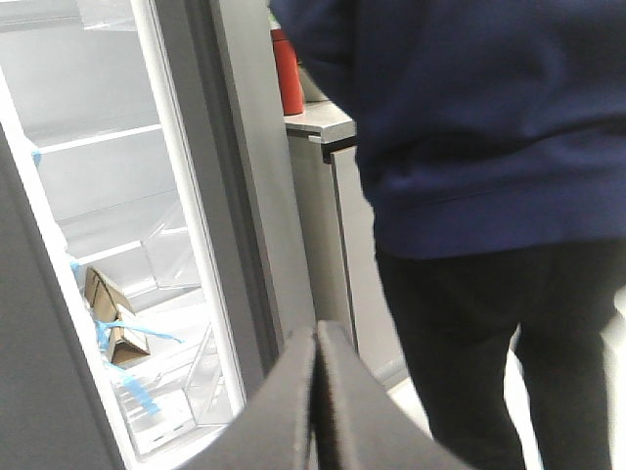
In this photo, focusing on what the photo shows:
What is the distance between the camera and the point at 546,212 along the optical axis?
450 millimetres

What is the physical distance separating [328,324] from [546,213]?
1.304 feet

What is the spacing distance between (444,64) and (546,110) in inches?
3.79

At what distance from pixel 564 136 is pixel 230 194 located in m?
0.459

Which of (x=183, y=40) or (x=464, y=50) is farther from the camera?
(x=183, y=40)

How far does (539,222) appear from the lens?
1.487 ft

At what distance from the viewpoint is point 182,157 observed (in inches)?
27.43

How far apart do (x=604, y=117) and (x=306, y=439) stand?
451 mm

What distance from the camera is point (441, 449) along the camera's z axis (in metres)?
0.066

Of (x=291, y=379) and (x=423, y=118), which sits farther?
(x=423, y=118)

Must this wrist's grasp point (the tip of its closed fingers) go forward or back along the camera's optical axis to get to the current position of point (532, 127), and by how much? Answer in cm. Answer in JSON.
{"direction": "forward", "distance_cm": 30.0}

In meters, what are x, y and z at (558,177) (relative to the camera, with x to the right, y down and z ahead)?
(0.219, -0.043, 0.437)

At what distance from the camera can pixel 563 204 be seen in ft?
1.466

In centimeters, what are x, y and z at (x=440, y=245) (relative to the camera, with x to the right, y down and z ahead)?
(12.5, 2.1, 48.3)

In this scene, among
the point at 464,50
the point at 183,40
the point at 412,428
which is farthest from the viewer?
the point at 183,40

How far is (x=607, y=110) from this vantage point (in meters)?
0.418

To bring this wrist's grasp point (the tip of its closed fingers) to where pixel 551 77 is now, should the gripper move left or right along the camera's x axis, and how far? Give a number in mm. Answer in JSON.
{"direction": "right", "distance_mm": 191}

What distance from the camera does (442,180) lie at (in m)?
0.458

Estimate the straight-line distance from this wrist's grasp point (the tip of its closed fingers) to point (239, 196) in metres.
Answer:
0.634

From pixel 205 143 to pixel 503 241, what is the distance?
42.6 cm

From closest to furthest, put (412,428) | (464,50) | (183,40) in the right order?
(412,428), (464,50), (183,40)

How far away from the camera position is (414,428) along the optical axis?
0.072 metres

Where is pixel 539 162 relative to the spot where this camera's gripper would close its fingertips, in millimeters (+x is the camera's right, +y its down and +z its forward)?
(198, -88, 314)

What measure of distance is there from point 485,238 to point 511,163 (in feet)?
0.247

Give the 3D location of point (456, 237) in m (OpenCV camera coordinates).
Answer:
(0.137, 0.012, 0.472)

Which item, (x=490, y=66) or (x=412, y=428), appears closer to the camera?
(x=412, y=428)

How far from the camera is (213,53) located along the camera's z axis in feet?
2.160
